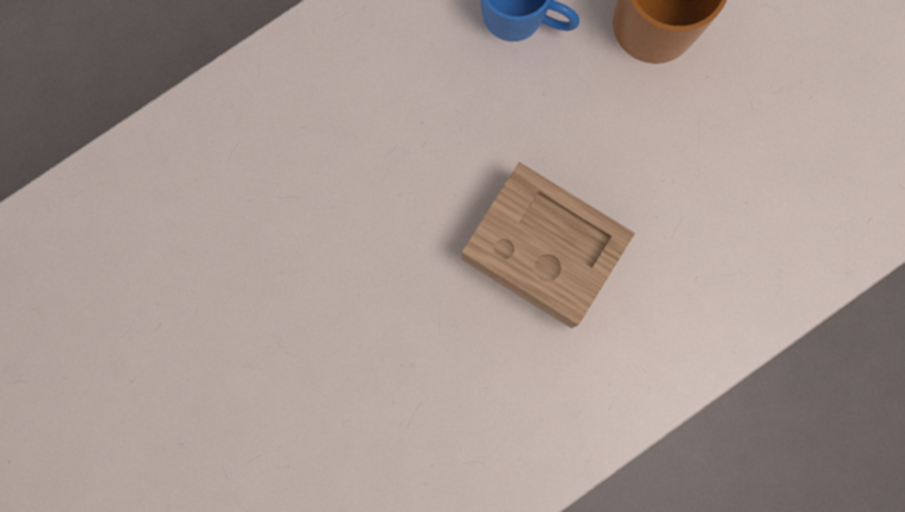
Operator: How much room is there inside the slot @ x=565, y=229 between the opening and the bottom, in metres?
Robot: 0.014
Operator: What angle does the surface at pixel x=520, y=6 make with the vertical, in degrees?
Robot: 90
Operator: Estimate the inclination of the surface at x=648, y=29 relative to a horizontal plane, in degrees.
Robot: 89
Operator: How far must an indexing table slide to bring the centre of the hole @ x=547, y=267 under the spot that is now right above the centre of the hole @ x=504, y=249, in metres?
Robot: 0.045
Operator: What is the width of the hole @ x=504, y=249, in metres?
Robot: 0.020
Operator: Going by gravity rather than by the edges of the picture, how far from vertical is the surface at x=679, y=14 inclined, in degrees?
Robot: 90
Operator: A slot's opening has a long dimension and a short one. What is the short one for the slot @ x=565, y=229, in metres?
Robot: 0.037
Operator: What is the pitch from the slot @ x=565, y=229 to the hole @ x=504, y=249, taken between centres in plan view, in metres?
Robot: 0.062
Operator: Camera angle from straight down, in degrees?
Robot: 7
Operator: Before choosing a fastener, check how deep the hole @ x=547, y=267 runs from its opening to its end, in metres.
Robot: 0.007
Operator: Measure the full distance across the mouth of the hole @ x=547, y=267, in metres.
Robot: 0.026
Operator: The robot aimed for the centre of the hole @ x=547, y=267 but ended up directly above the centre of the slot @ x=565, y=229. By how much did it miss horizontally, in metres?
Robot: 0.041
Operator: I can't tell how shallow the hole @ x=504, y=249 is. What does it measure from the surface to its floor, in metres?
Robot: 0.006
